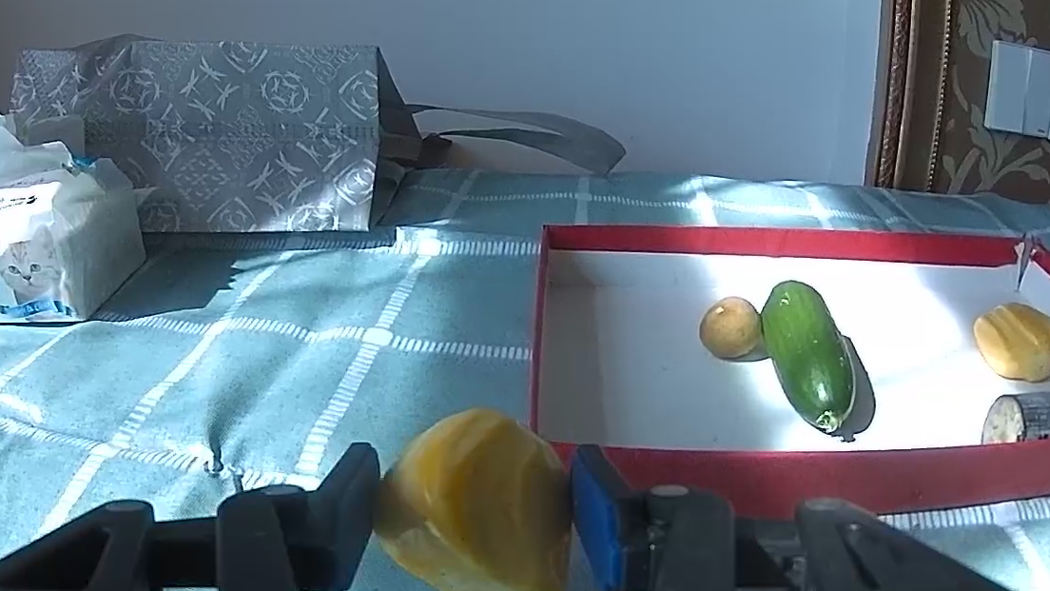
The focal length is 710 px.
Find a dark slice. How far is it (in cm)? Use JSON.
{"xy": [1028, 416], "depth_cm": 20.3}
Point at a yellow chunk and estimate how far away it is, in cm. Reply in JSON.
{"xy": [478, 523], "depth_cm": 13.2}
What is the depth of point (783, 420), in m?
0.266
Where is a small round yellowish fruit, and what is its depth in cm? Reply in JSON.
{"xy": [731, 326], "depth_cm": 29.6}
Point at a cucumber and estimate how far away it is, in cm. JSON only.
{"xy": [808, 353], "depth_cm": 26.2}
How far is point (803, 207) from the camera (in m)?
0.486
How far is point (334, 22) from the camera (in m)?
0.697
